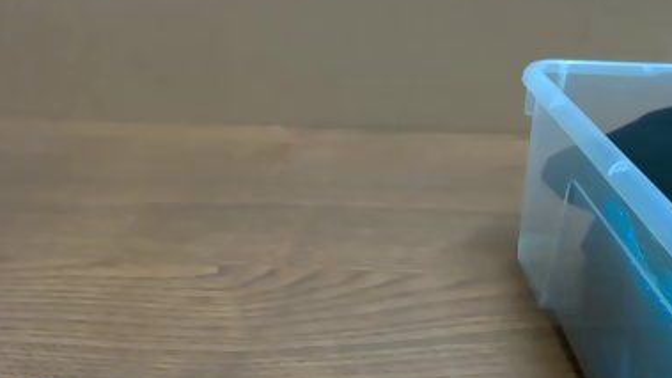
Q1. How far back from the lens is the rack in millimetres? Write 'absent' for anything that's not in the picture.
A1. absent

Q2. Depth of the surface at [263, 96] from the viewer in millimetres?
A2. Close to 612 mm.

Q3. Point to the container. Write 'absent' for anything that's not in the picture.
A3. [639, 281]

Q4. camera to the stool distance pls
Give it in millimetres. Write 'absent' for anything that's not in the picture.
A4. absent

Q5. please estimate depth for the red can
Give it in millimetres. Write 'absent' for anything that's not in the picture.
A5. absent

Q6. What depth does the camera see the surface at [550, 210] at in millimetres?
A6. I'd say 346 mm.

